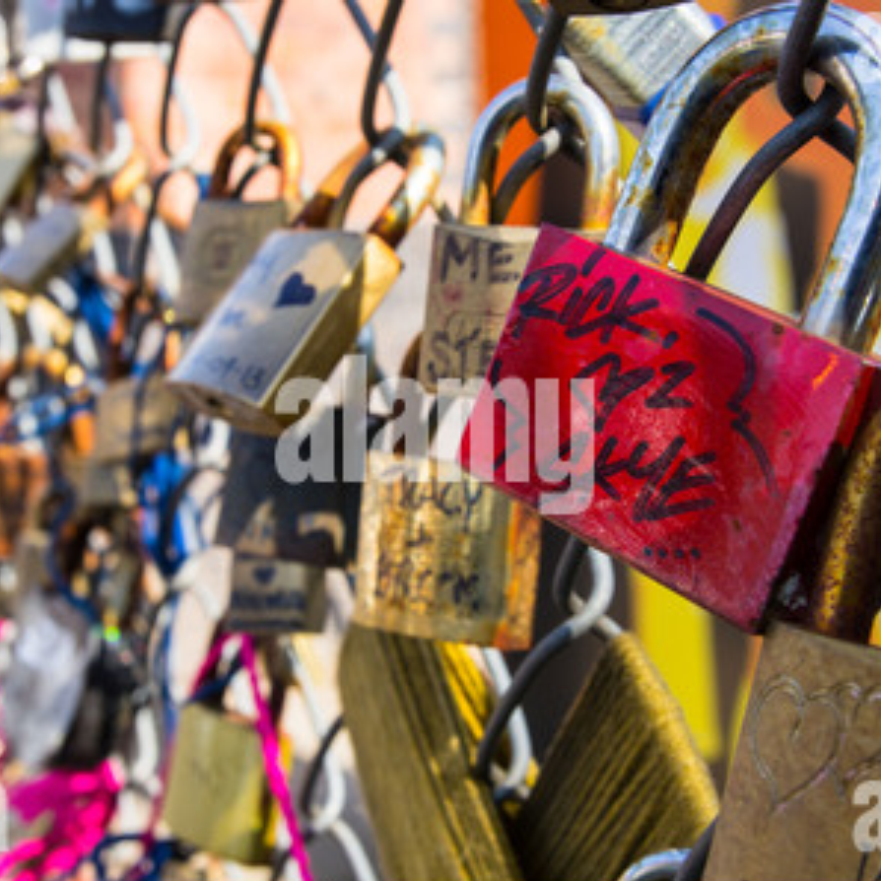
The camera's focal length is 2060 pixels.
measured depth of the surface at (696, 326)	10.1 inches
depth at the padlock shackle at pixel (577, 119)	12.7 inches
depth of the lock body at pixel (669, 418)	10.2 inches
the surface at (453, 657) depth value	14.4 inches
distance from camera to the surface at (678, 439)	10.1 inches
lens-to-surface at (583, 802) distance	13.0 inches
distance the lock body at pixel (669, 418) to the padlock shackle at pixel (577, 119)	3.2 inches
